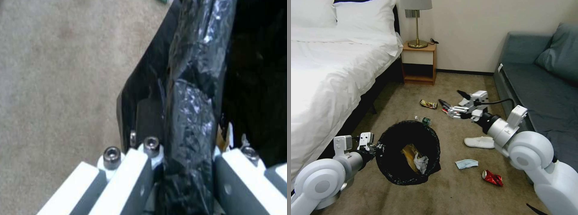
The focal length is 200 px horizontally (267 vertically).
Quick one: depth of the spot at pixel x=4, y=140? 0.460 m
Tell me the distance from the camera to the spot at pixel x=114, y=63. 0.579 m
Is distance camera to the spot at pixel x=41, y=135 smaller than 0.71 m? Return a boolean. true
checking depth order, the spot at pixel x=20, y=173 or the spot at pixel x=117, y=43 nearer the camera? the spot at pixel x=20, y=173
